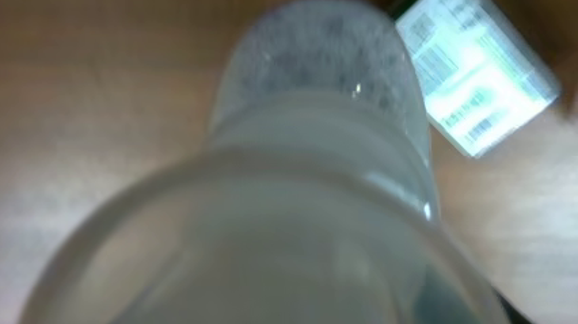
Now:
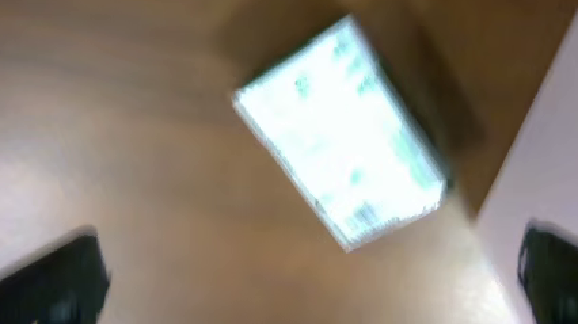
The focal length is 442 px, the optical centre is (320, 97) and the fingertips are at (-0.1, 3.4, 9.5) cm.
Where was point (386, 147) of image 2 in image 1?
[497, 68]
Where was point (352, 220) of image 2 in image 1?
[471, 134]
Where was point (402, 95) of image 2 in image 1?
[510, 20]
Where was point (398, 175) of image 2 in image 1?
[510, 89]
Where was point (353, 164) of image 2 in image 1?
[470, 87]
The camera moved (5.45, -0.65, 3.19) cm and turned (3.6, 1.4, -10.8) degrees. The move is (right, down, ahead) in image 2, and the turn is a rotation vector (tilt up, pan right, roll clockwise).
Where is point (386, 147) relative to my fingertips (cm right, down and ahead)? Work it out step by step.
Same point in image 1: (497, 68)
Lens distortion: small
Without the rotation = (497, 68) rotated by (-3.6, -1.4, 10.8) degrees = (484, 128)
Shift in x = 484 - 386 = 98 px
Pixels from centre = 484 - 320 = 164 px
Depth = (focal length * move right - pixels from centre * move ahead) / shift = (442 * 5.45 - 164 * 3.19) / 98 = (2408.9 - 523.16) / 98 = 1885.74 / 98 = 19.2 cm
Right of the camera = (x - centre x) * depth / focal length = (386 - 320) * 19.2 / 442 = 2.9 cm
Down from the camera = (y - centre y) * depth / focal length = (147 - 97) * 19.2 / 442 = 2.2 cm
Offset = (right, down, depth) - fingertips = (2.9, 2.2, 19.2) - (-0.1, 3.4, 9.5) = (3.0, -1.2, 9.7) cm
Between the fingers? no
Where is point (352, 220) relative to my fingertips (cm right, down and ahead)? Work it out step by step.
Same point in image 1: (471, 134)
Lens distortion: small
Without the rotation = (471, 134) rotated by (-3.6, -1.4, 10.8) degrees = (448, 188)
Shift in x = 448 - 352 = 96 px
Pixels from centre = 448 - 320 = 128 px
Depth = (focal length * move right - pixels from centre * move ahead) / shift = (442 * 5.45 - 128 * 3.19) / 96 = (2408.9 - 408.32) / 96 = 2000.58 / 96 = 20.8 cm
Right of the camera = (x - centre x) * depth / focal length = (352 - 320) * 20.8 / 442 = 1.5 cm
Down from the camera = (y - centre y) * depth / focal length = (220 - 97) * 20.8 / 442 = 5.8 cm
Offset = (right, down, depth) - fingertips = (1.5, 5.8, 20.8) - (-0.1, 3.4, 9.5) = (1.6, 2.4, 11.3) cm
Between the fingers? no
